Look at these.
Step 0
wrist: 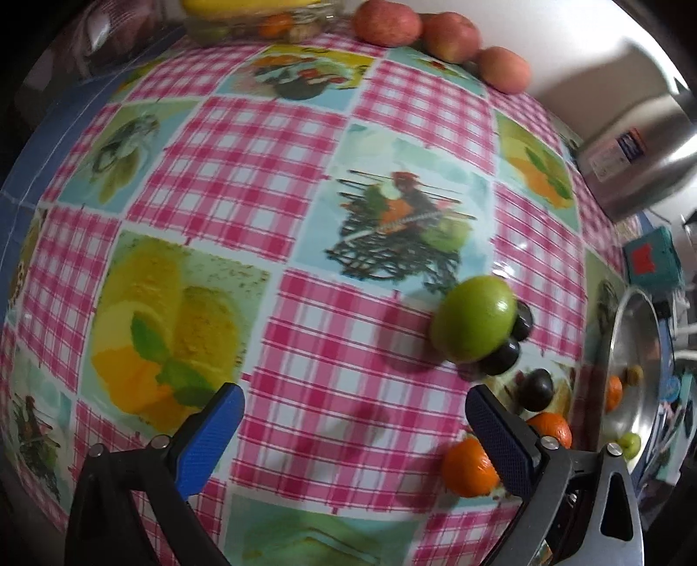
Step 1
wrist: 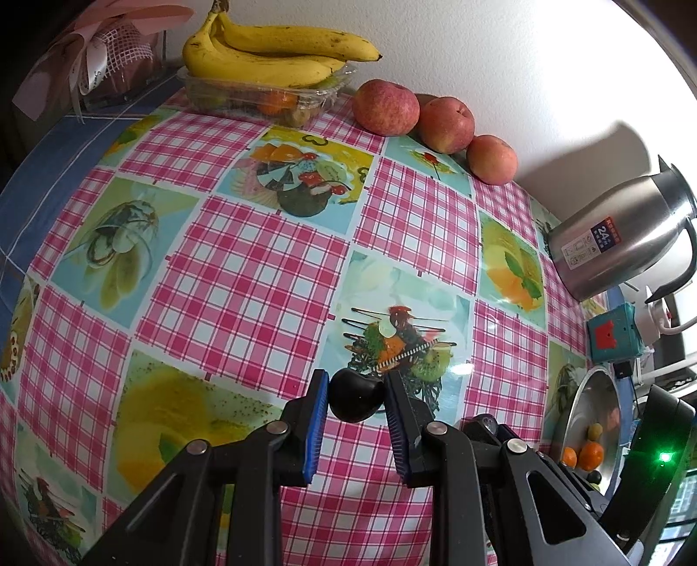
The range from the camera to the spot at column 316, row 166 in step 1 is 0.218m.
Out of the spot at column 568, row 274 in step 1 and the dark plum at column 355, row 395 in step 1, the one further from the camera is the spot at column 568, row 274 in step 1.
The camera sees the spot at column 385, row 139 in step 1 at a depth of 0.270m.
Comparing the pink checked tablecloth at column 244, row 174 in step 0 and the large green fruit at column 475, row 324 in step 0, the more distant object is the pink checked tablecloth.
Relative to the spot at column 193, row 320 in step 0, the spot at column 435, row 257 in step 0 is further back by 0.030m.
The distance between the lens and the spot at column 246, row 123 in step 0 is 0.147m.
